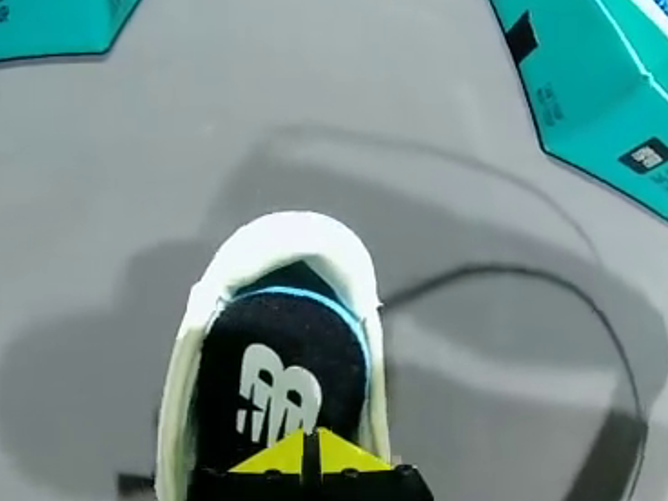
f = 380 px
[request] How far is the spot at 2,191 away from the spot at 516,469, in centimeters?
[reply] About 41.4 centimeters.
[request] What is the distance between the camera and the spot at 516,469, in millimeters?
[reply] About 225 millimeters.
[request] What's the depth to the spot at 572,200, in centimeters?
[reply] About 32.5 centimeters.
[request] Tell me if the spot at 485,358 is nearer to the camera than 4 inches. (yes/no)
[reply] No.
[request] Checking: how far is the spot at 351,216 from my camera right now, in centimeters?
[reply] About 24.7 centimeters.
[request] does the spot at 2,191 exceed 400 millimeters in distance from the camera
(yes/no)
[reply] No.
